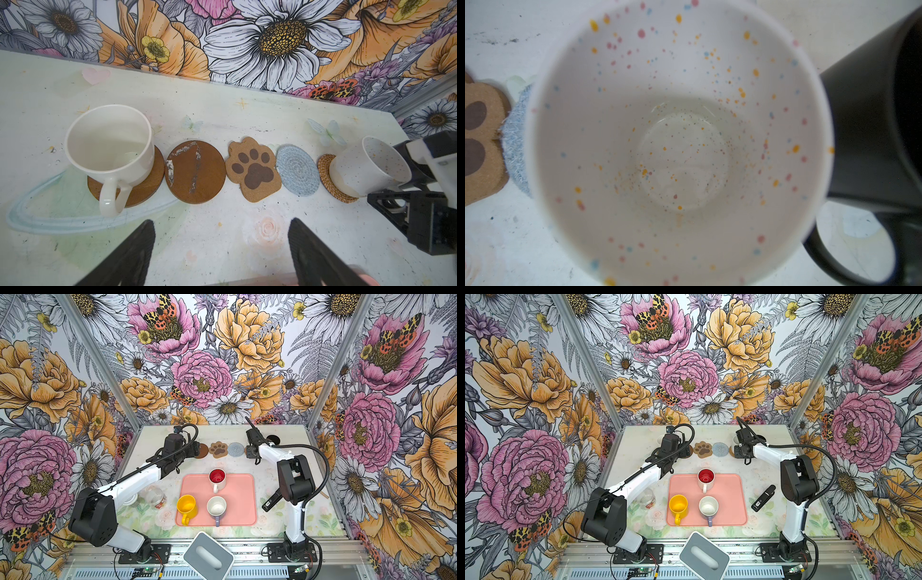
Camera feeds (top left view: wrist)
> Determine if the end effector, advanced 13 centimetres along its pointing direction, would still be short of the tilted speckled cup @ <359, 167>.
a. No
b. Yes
b
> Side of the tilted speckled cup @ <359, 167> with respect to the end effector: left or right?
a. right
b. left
a
